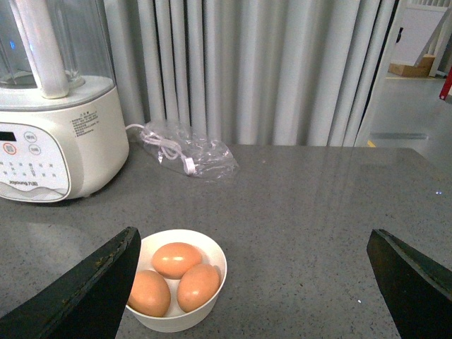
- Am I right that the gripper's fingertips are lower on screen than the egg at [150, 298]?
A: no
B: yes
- A: no
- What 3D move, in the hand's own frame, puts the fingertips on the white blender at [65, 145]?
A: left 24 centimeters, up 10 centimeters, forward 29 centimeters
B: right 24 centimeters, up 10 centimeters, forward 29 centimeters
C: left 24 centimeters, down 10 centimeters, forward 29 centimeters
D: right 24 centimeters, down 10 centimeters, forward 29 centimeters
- C: left 24 centimeters, down 10 centimeters, forward 29 centimeters
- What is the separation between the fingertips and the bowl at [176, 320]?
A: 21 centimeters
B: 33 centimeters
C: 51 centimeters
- A: 21 centimeters
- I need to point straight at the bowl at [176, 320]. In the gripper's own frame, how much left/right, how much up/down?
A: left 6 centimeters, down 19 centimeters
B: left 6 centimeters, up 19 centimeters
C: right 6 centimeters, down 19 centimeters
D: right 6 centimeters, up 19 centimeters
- A: left 6 centimeters, down 19 centimeters
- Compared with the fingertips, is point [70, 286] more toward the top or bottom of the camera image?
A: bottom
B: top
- A: bottom
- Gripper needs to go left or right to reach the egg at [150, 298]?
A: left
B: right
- A: left
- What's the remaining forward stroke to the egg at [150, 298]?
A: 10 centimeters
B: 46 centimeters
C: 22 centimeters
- A: 10 centimeters
